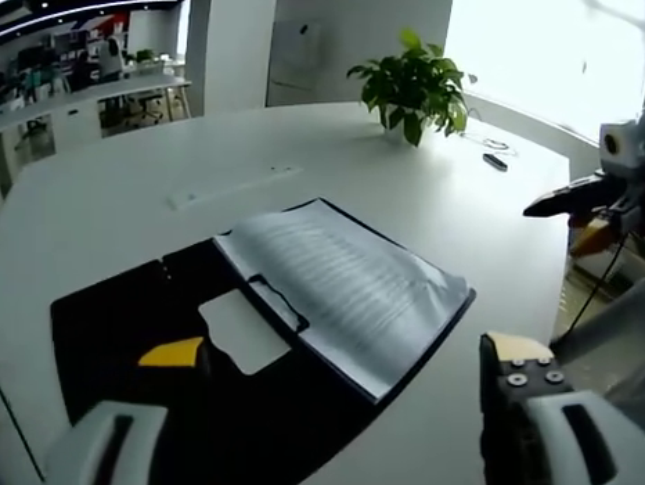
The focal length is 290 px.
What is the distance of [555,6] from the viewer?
110.4 centimetres

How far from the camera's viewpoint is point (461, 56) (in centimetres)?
187.8

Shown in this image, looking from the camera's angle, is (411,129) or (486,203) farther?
(411,129)

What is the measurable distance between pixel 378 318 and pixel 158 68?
4.621 meters

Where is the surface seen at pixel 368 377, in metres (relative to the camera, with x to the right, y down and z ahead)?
(0.041, 0.129, 0.254)

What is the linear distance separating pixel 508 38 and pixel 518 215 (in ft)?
6.840

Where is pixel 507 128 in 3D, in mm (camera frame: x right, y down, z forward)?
(1453, -868, 1836)

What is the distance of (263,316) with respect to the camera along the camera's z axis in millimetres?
308

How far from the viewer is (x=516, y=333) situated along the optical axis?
0.304 metres

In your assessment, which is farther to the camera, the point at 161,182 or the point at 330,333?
the point at 161,182

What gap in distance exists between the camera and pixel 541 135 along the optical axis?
5.424 ft

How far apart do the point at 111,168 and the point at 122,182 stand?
108mm

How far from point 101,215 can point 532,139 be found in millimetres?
2509

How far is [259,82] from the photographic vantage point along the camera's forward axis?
8.914 feet

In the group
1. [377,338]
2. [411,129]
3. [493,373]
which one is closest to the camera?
[493,373]

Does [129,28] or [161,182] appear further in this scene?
[129,28]

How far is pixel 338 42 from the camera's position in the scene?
101.29 inches

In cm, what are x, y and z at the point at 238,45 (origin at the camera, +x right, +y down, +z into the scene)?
(-85.8, -186.9, 227.6)

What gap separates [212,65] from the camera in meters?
2.241

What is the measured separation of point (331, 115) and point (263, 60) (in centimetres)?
211.7

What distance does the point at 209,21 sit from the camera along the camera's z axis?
1.923m

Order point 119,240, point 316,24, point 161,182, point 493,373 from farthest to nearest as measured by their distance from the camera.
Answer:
point 316,24, point 161,182, point 119,240, point 493,373

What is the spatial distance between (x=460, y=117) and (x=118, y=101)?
171.42 inches
